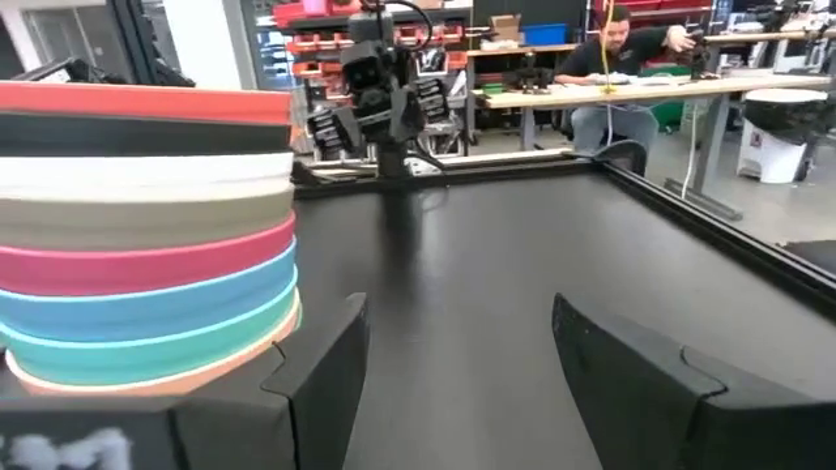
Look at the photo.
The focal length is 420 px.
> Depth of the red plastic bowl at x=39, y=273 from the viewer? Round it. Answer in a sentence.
The depth is 0.17 m.
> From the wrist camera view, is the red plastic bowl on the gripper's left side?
yes
